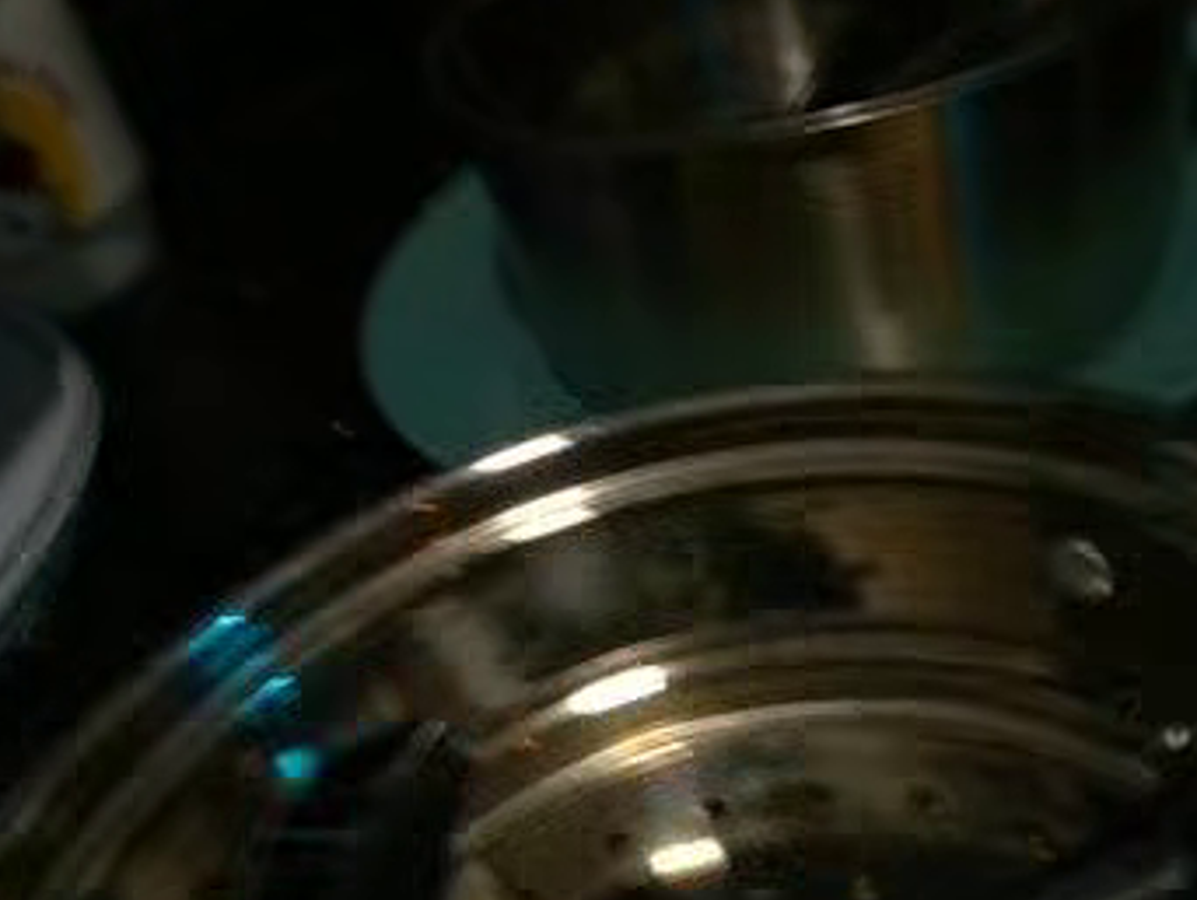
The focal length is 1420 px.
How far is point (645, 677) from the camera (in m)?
0.21
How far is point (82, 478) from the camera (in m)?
0.32
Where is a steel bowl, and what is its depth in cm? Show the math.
Pixel: (712, 232)
Endpoints: (475, 149), (1183, 99)
Size in pixels = sqrt((1183 - 475)^2 + (149 - 99)^2) = 710 px
Physical size: about 13.6 cm
Depth = focal length * physical size / size in pixels = 1420 * 13.6 / 710 = 27.2 cm
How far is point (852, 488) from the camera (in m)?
0.20
